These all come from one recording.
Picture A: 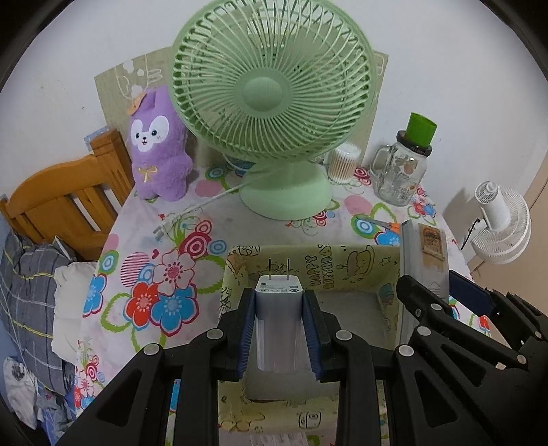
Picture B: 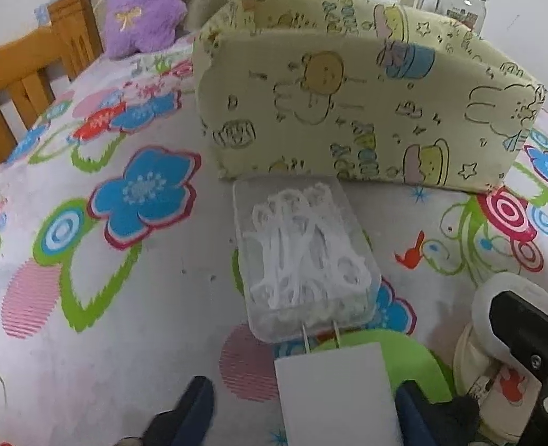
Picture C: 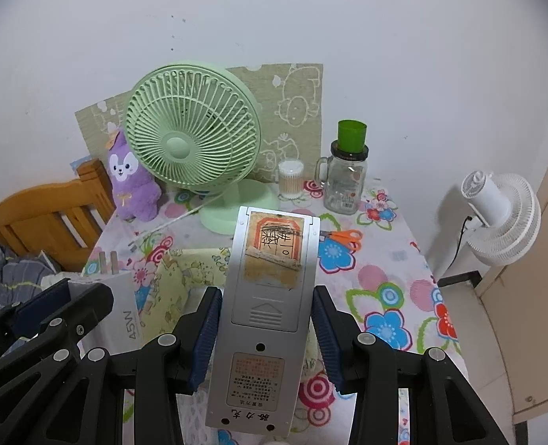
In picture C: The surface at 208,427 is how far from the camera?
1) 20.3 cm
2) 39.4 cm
1) 20.3 cm

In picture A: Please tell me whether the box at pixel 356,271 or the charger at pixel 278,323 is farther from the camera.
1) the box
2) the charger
1) the box

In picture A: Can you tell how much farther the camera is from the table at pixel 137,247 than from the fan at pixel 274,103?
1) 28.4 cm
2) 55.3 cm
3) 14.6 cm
3) 14.6 cm

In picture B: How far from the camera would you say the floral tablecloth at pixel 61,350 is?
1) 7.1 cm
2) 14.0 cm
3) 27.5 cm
2) 14.0 cm

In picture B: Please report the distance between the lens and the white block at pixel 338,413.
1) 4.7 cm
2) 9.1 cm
2) 9.1 cm

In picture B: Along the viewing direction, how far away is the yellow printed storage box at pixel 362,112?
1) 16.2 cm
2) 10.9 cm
1) 16.2 cm

